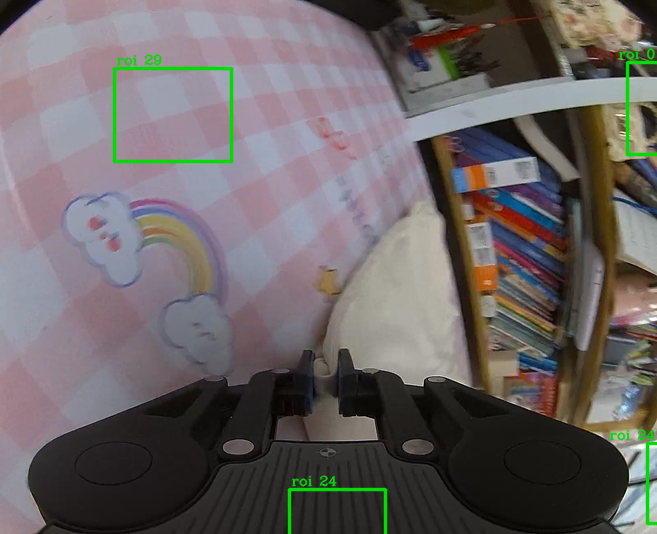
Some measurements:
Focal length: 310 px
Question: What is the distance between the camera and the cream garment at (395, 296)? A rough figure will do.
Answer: ~26 cm

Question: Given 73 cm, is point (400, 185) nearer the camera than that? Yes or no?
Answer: yes

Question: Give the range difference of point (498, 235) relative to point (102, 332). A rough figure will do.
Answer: ~44 cm

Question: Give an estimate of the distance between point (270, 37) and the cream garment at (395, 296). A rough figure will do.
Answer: ~24 cm

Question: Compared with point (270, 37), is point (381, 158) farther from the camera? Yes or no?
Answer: yes

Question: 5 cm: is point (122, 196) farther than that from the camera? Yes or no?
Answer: yes

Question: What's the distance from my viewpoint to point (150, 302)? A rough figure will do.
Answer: ~11 cm

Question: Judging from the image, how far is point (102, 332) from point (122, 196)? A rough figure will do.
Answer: ~6 cm

